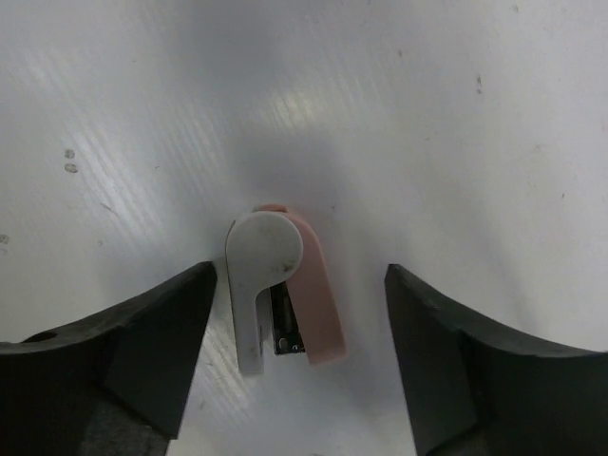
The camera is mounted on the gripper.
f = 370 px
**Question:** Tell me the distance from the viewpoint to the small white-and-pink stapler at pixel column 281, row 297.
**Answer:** approximately 0.131 m

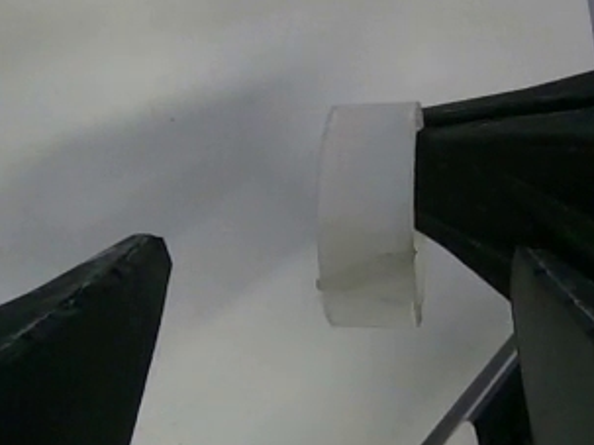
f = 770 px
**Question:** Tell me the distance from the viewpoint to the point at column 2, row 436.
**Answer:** approximately 0.093 m

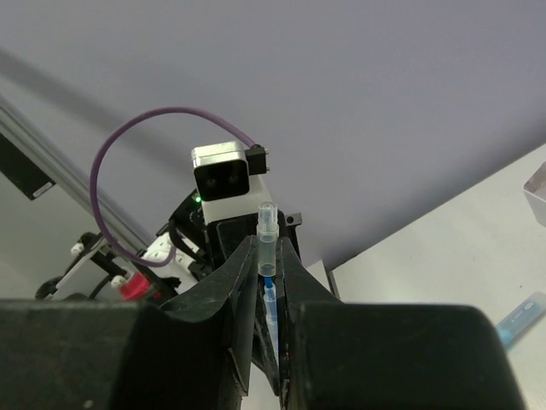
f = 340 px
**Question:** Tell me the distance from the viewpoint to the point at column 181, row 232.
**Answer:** approximately 0.340 m

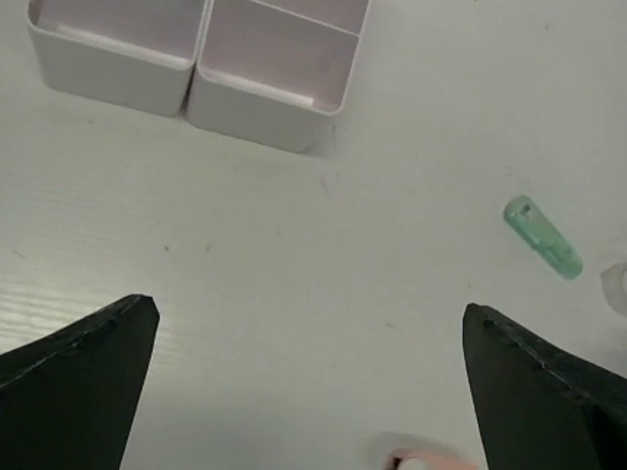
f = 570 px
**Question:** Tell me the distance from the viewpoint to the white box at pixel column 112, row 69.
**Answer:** approximately 0.348 m

